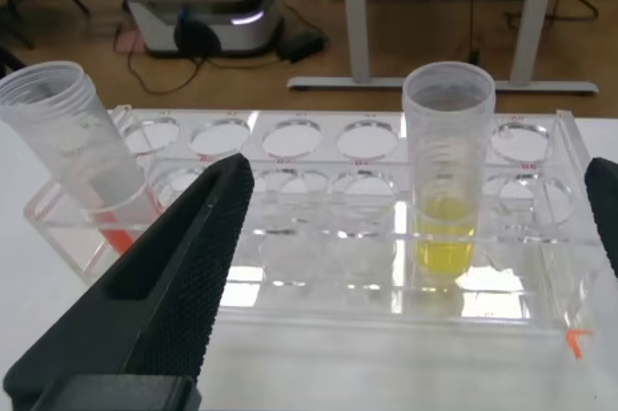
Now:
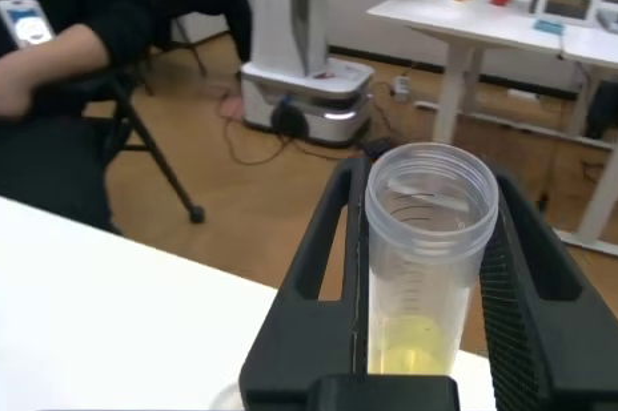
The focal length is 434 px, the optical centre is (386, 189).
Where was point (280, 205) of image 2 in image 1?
hidden
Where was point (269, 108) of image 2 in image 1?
[169, 29]
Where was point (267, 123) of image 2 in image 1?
[172, 46]
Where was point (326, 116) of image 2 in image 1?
[234, 22]
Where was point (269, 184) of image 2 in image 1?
[193, 107]
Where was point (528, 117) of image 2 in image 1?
out of view
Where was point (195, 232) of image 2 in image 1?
hidden
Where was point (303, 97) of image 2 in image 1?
[201, 8]
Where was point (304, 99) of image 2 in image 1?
[203, 9]
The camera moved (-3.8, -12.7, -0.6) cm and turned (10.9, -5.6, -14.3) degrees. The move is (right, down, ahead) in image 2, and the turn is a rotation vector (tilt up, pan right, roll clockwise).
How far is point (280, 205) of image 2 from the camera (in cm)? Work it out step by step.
Match in image 1: hidden, so can't triangulate
Depth by eye ≈ 164.7 cm
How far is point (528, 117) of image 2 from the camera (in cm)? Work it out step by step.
Match in image 1: out of view, so can't triangulate
Depth by eye ≈ 262.3 cm
